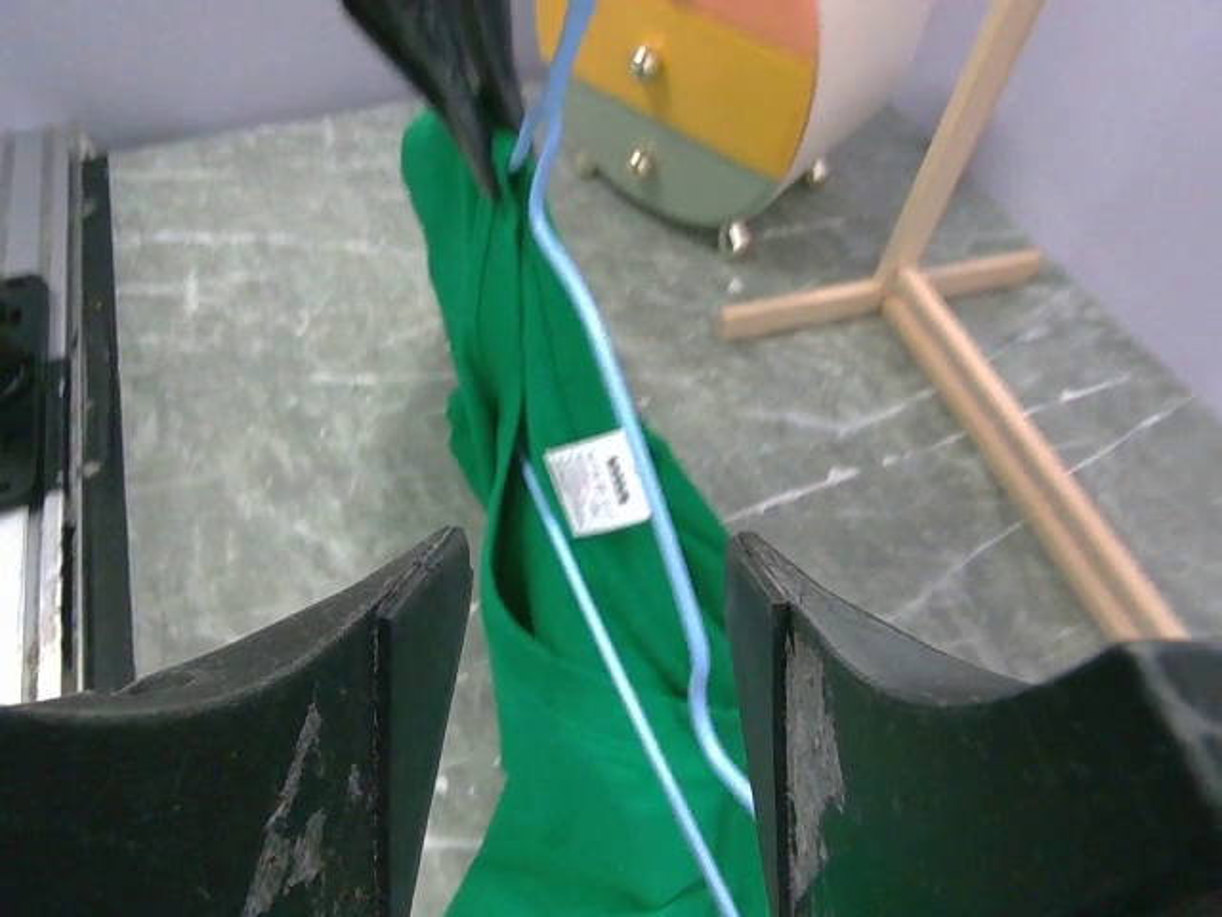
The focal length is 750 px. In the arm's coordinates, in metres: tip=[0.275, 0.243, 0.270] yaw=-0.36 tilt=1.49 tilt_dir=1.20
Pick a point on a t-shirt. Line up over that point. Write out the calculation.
T-shirt: pixel (573, 765)
Spot straight below the gripper: (595, 732)
Gap right in the image ~ -0.008 m
Gap up in the image ~ -0.008 m
Image right, in the arm's axes = (cos(yaw), sin(yaw)) = (cos(-0.36), sin(-0.36)) = (0.936, -0.352)
Image up, in the arm's axes = (-sin(yaw), cos(yaw)) = (0.352, 0.936)
Move = gap right * image right + gap up * image up = -0.008 * (0.936, -0.352) + (-0.008) * (0.352, 0.936) = (-0.010, -0.005) m
New position = tip + move = (0.275, 0.243) + (-0.010, -0.005) = (0.265, 0.238) m
Distance to move = sqrt((-0.010)**2 + (-0.005)**2) = 0.011 m
Lined up before moving (within 0.02 m)? 0.011 < 0.02, so yes
